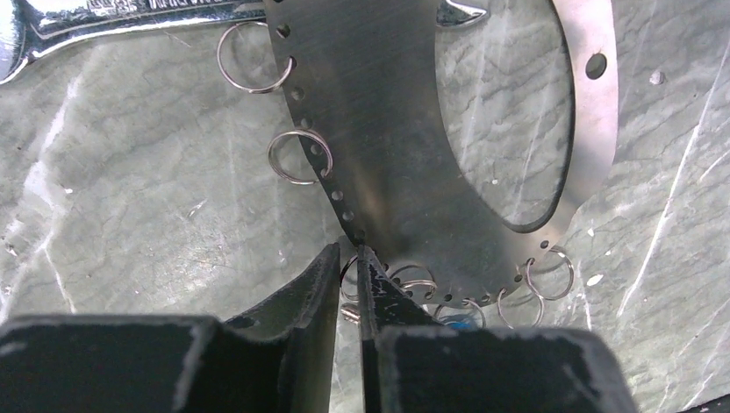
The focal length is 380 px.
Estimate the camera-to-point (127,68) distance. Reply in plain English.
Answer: 4.7 inches from the camera.
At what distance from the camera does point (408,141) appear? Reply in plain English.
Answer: Somewhere near 5.5 inches.
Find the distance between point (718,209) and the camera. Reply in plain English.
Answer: It's roughly 7.2 inches from the lens.
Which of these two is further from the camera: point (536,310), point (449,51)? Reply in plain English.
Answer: The more distant is point (536,310).
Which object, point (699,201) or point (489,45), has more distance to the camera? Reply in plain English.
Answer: I'd go with point (699,201).
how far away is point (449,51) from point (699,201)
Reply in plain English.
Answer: Looks like 5.8 inches.
